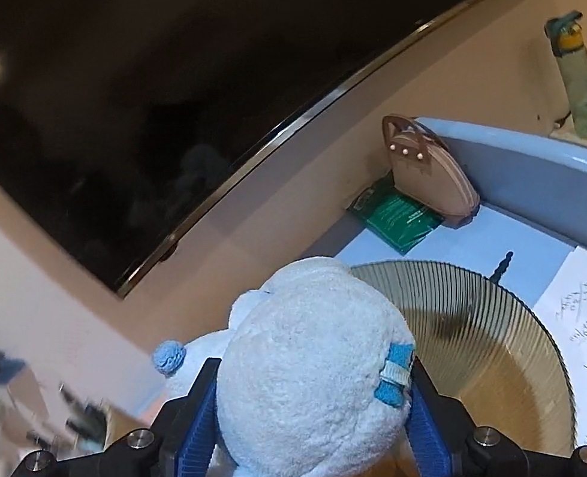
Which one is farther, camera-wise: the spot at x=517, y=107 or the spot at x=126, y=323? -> the spot at x=517, y=107
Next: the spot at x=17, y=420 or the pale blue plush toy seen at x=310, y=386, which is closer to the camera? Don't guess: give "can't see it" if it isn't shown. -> the pale blue plush toy seen at x=310, y=386
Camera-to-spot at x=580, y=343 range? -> 18.7 centimeters
